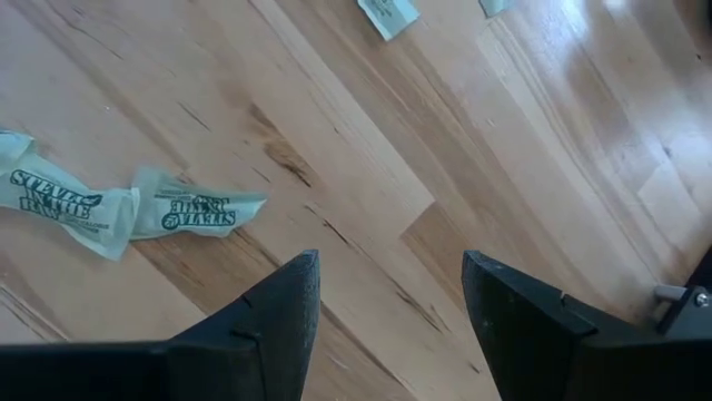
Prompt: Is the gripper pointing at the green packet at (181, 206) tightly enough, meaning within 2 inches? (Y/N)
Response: N.

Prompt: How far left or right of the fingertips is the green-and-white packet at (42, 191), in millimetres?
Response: Roughly 142 millimetres to the left for the green-and-white packet at (42, 191).

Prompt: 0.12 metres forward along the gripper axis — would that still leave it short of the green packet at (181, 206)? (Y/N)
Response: N.

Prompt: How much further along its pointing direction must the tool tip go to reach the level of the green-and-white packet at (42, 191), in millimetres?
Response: Approximately 44 millimetres.

